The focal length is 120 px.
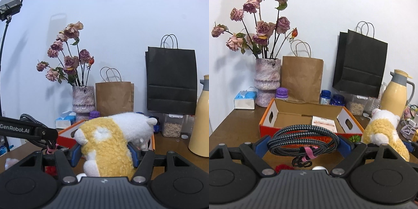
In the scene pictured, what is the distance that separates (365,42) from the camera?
0.519 meters

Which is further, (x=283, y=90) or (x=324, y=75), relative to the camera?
(x=324, y=75)

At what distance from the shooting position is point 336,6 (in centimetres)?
50.6

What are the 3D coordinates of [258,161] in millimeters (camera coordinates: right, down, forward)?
(-34, 36, 65)

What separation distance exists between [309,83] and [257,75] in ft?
0.830

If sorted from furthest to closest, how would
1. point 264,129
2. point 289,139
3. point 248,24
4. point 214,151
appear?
point 248,24
point 264,129
point 289,139
point 214,151

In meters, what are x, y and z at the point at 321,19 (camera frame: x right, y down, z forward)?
(0.050, -0.460, 0.535)

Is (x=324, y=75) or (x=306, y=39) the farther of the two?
(x=324, y=75)

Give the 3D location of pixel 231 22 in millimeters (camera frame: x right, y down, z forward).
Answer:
(-462, -488, 451)

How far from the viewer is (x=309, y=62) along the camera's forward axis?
55.4 cm

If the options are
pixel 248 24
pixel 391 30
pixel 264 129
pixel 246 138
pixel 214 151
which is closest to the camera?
pixel 214 151

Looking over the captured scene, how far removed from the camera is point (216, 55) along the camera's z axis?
1.664 ft

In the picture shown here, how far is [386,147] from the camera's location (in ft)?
0.269

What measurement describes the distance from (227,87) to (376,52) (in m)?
0.888

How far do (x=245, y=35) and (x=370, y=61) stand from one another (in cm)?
62.6

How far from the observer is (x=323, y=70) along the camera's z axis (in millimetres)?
651

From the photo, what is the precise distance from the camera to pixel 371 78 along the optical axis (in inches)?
22.85

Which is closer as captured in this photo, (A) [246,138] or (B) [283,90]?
(A) [246,138]

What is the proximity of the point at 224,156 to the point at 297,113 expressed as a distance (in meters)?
0.480

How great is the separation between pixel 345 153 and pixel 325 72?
590mm

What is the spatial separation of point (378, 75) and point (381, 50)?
0.141m

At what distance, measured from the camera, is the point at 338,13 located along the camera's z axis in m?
0.527

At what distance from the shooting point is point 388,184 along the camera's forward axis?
42mm
